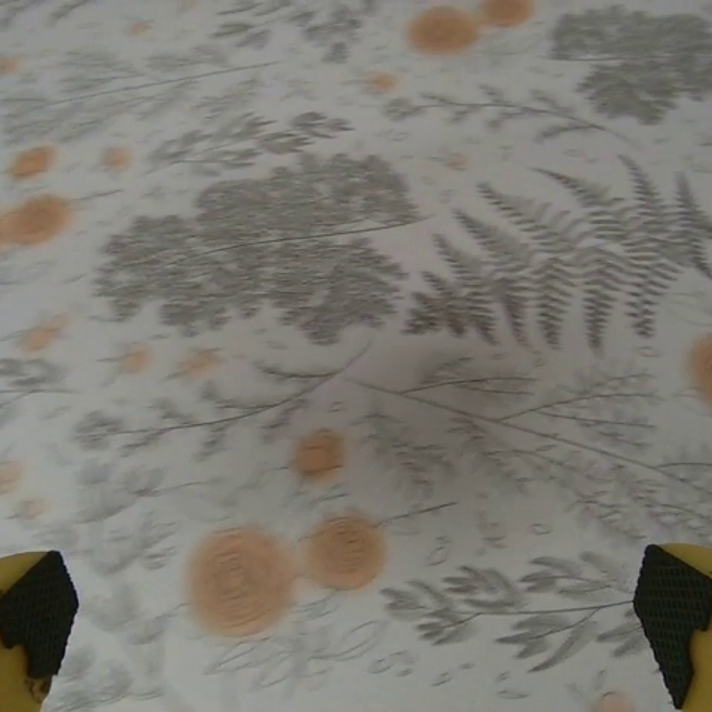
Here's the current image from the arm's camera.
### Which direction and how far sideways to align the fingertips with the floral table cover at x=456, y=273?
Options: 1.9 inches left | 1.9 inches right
1.9 inches right

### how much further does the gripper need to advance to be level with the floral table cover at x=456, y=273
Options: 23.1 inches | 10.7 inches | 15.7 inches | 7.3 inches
7.3 inches

